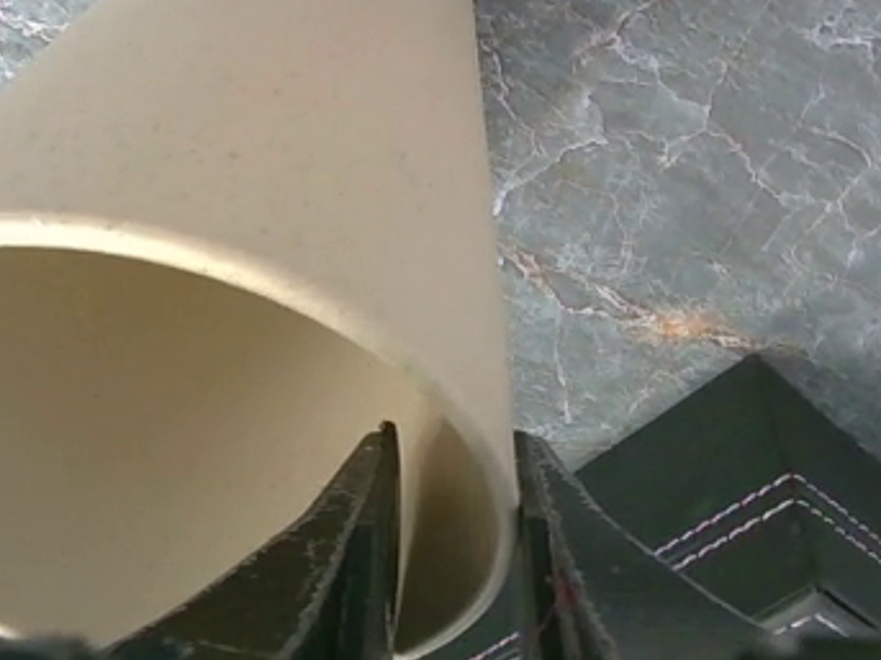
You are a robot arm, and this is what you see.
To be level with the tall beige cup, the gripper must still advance 23 millimetres.
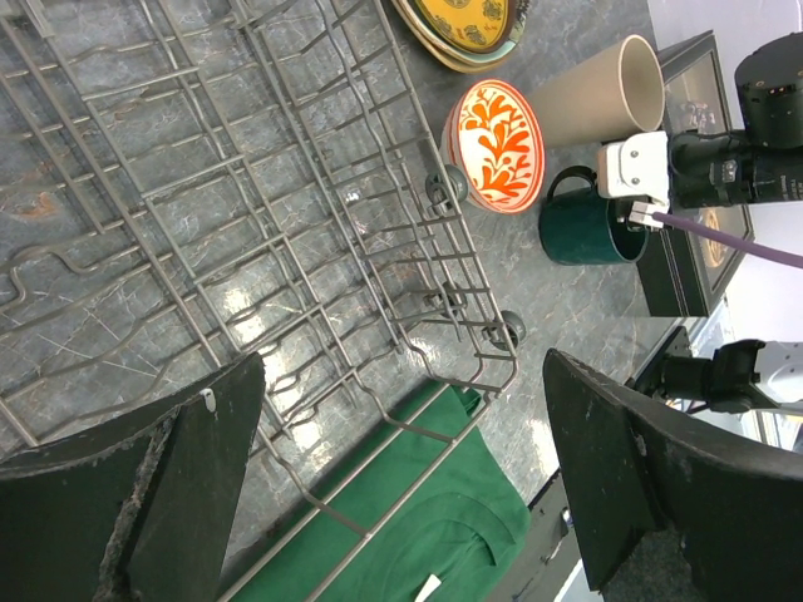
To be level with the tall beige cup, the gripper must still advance 332 millimetres.
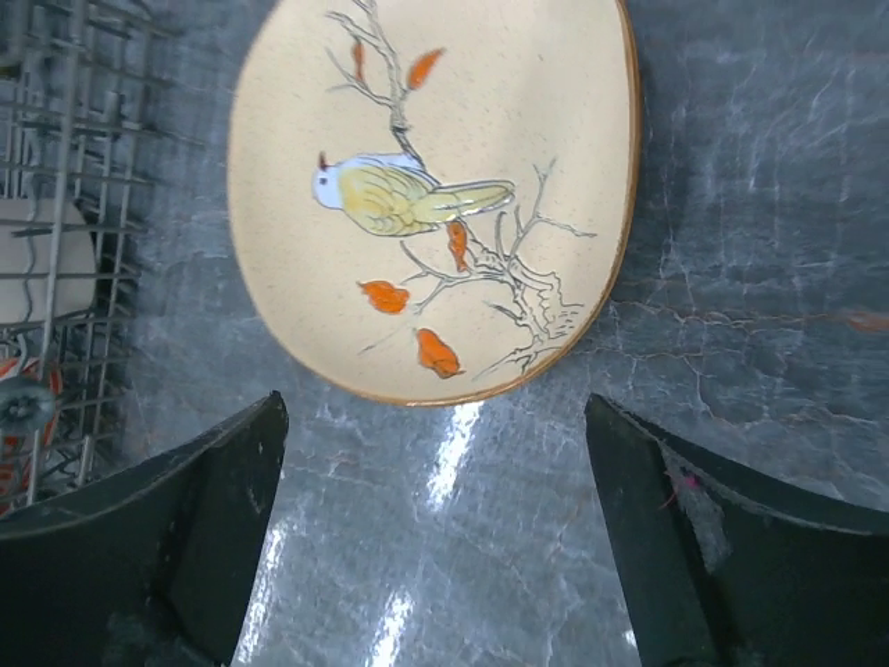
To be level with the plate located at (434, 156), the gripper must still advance 130 millimetres.
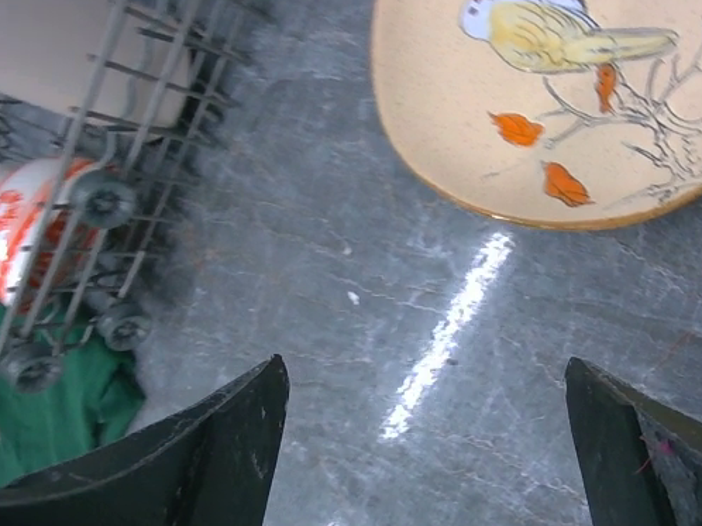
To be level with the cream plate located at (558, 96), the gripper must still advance 156 millimetres.
